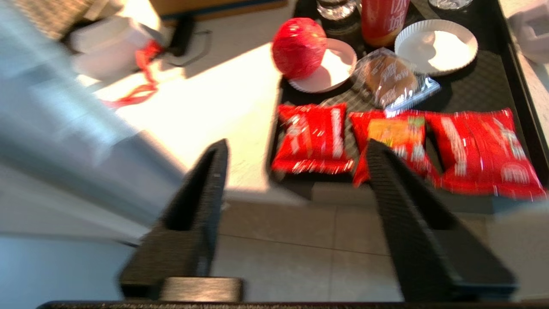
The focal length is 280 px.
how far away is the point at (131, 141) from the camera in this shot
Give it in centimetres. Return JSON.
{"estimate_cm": 28.6}
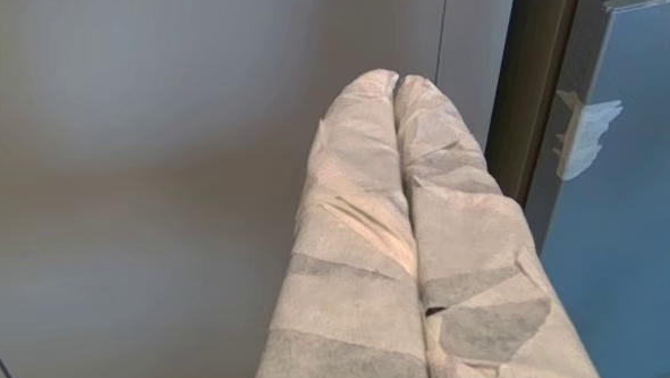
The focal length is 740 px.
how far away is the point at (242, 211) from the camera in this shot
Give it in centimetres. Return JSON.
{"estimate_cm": 70.5}
